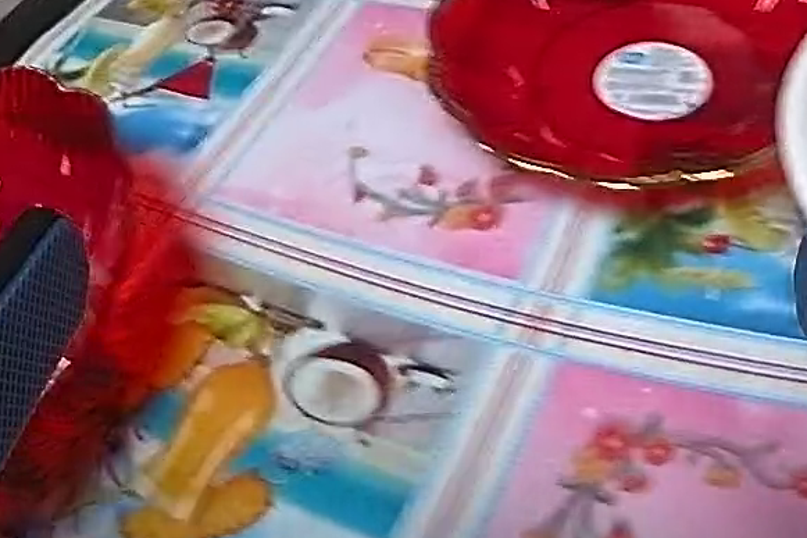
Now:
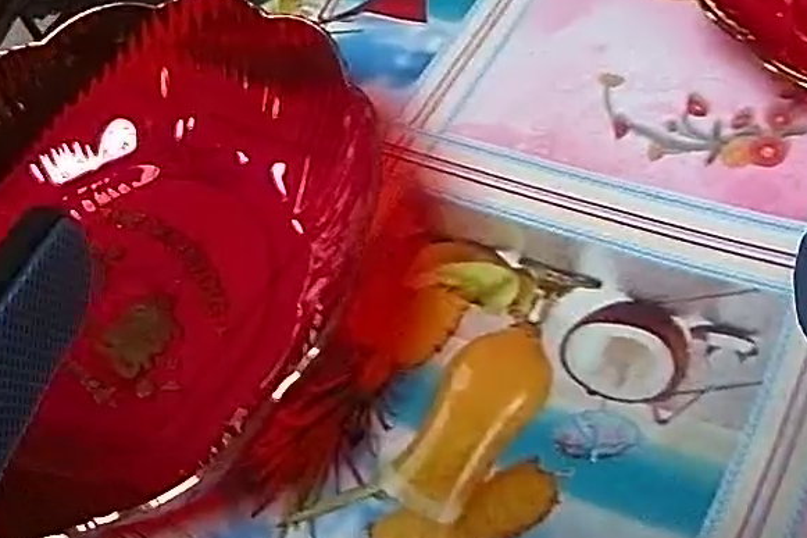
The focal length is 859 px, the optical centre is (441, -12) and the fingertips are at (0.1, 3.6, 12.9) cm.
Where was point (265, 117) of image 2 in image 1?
[61, 177]
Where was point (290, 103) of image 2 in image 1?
[82, 166]
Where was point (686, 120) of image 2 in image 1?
[417, 188]
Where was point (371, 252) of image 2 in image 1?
[139, 294]
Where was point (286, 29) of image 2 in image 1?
[83, 102]
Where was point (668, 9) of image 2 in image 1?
[418, 90]
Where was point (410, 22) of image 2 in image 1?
[195, 99]
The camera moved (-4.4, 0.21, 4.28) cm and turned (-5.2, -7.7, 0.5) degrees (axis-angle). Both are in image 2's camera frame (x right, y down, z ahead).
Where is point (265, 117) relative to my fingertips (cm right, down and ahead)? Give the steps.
Same point in image 1: (61, 177)
Lens distortion: too large to triangulate
Depth by eye ≈ 28.8 cm
Right of the camera = (x − centre x) × depth ÷ focal length = (265 − 441) × 28.8 ÷ 859 = -5.9 cm
Down from the camera = (y − centre y) × depth ÷ focal length = (117 − (-12)) × 28.8 ÷ 859 = 4.3 cm
From the fingertips = (right, down, depth) − fingertips = (-5.9, 4.3, 28.8) − (0.1, 3.6, 12.9) = (-6.0, 0.7, 15.9) cm
Between the fingers? no
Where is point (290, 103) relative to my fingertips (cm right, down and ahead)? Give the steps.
Same point in image 1: (82, 166)
Lens distortion: too large to triangulate
Depth by eye ≈ 27.9 cm
Right of the camera = (x − centre x) × depth ÷ focal length = (290 − 441) × 27.9 ÷ 859 = -4.9 cm
Down from the camera = (y − centre y) × depth ÷ focal length = (103 − (-12)) × 27.9 ÷ 859 = 3.7 cm
From the fingertips = (right, down, depth) − fingertips = (-4.9, 3.7, 27.9) − (0.1, 3.6, 12.9) = (-5.0, 0.1, 15.0) cm
Between the fingers? no
